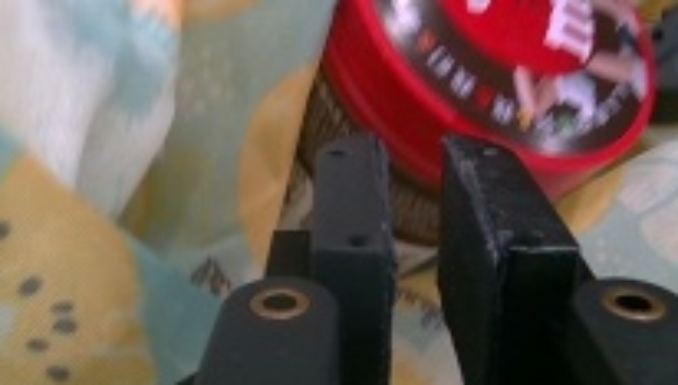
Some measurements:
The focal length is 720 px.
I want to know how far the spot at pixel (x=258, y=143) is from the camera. 4.8 in
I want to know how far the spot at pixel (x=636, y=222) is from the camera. 5.8 in
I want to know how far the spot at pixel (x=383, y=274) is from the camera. 3.0 in
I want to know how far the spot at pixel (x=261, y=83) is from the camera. 4.8 in
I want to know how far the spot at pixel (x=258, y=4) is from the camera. 4.7 in
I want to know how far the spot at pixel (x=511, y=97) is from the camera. 4.6 in
